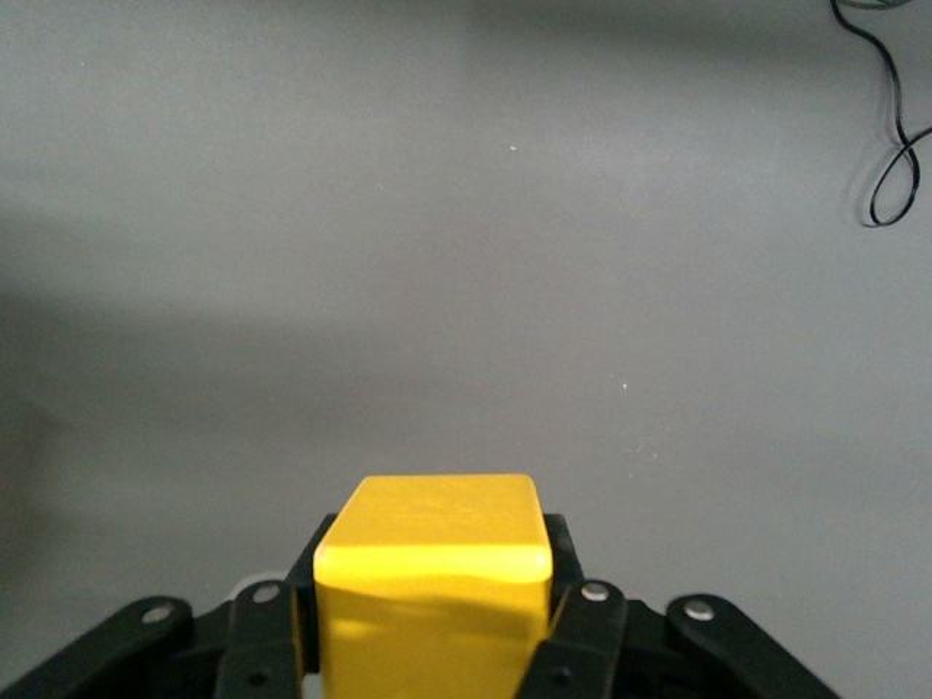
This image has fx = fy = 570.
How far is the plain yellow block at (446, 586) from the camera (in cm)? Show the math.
Physical size ~ 4.7 cm
Endpoints: (316, 586), (549, 586)
Size in the image = 549 - 316 = 233 px
Depth = focal length * physical size / size in the image = 570 * 4.7 / 233 = 11.5 cm
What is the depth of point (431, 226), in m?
0.54
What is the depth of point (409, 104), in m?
0.51
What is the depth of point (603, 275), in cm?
54.6
